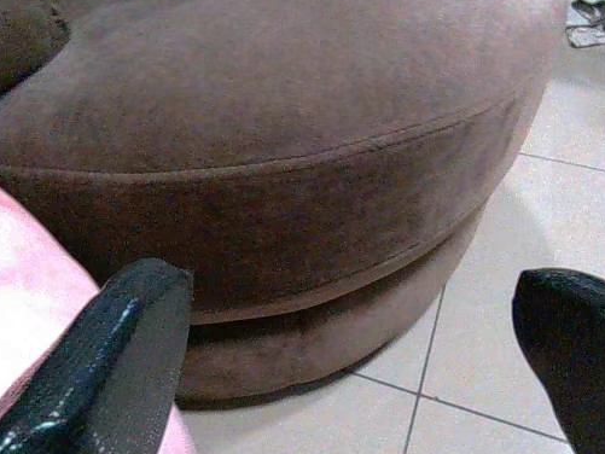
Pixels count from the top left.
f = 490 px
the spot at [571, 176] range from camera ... 85.3cm
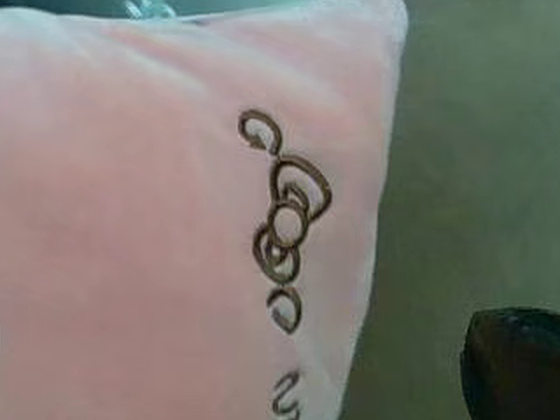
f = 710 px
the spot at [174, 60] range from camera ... 19.2cm
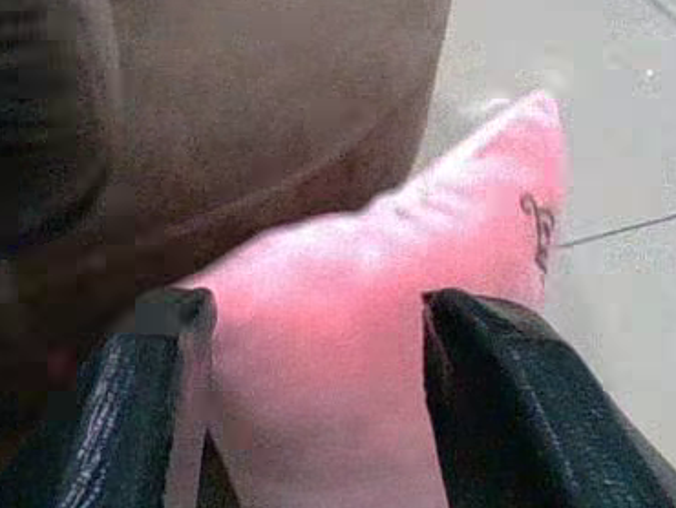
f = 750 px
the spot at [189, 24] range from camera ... 47.2cm
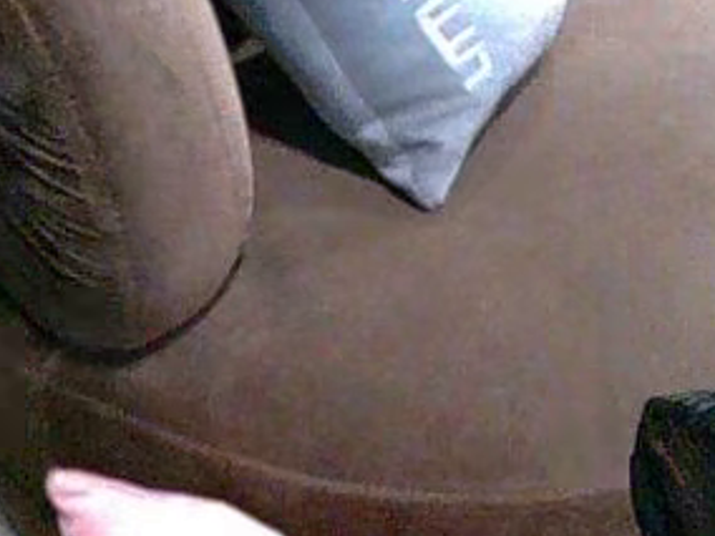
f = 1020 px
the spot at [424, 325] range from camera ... 55.1cm
